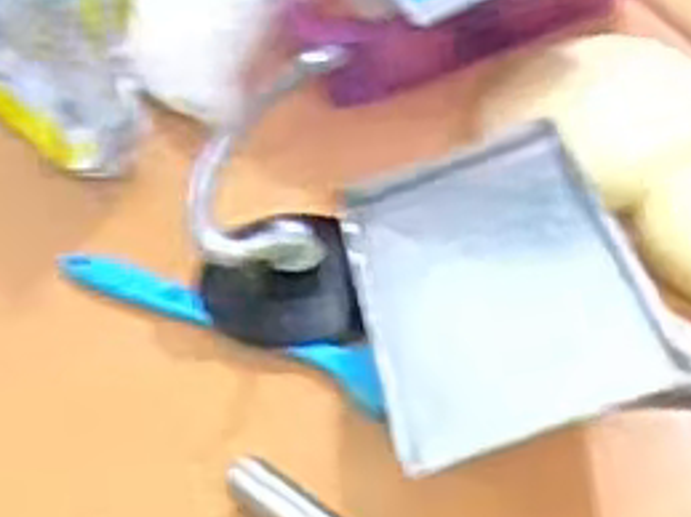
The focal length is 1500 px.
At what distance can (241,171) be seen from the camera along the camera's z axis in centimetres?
88.9

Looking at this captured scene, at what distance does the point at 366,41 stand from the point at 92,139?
0.572ft

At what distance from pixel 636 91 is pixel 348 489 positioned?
0.290 metres

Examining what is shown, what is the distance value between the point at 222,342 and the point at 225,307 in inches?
0.75

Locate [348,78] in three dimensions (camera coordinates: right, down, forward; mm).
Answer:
(2, -109, 902)

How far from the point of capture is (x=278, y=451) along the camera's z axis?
29.92 inches

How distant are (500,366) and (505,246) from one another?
0.303ft

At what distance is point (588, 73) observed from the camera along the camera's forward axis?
0.871m

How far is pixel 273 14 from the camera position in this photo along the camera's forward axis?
90.3 cm

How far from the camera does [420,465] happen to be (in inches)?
25.29

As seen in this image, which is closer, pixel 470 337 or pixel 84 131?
pixel 470 337

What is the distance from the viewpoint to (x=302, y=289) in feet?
2.611

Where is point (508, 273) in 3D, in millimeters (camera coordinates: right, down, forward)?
(79, 7, 727)

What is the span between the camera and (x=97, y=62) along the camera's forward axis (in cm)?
83.4

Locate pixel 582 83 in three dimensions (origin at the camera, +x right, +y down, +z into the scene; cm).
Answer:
(13.8, -10.2, 86.7)

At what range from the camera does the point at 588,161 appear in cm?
83.4

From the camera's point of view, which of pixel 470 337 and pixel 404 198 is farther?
pixel 404 198

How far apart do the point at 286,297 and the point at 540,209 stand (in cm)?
14.3

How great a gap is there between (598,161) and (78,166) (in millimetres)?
300

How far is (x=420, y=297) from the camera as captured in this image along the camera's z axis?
2.396 ft
